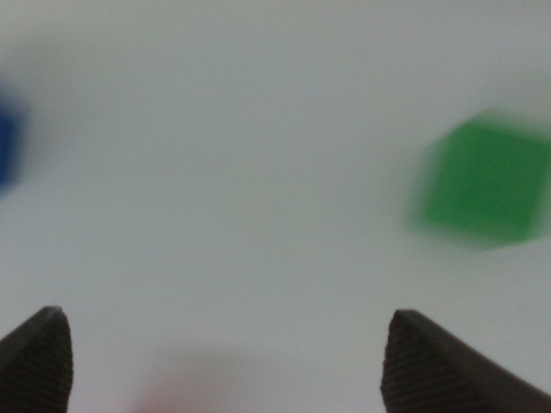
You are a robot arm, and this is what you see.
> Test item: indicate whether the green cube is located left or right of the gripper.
Right.
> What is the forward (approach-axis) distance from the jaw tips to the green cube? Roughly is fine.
150 millimetres.
